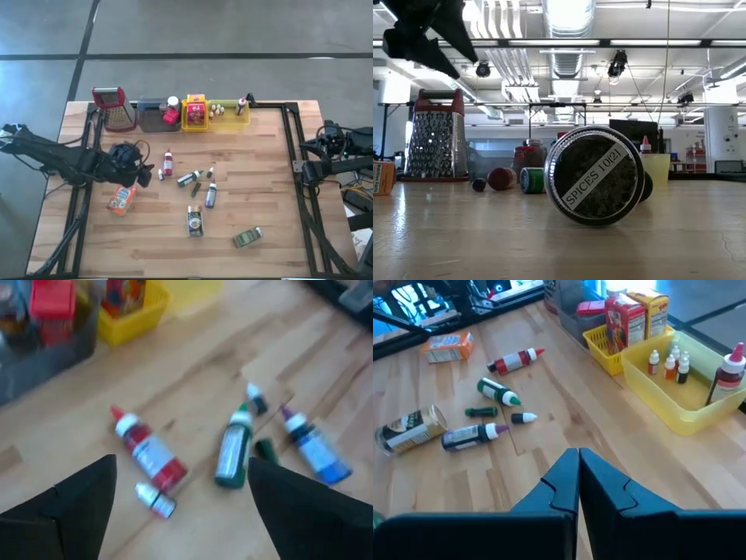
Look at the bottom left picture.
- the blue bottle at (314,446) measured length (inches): 4.4
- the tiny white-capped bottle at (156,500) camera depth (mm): 267
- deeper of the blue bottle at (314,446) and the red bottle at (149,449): blue bottle
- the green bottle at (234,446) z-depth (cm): 29.5
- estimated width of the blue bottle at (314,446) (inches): 1.4
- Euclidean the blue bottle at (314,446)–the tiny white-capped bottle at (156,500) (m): 0.214
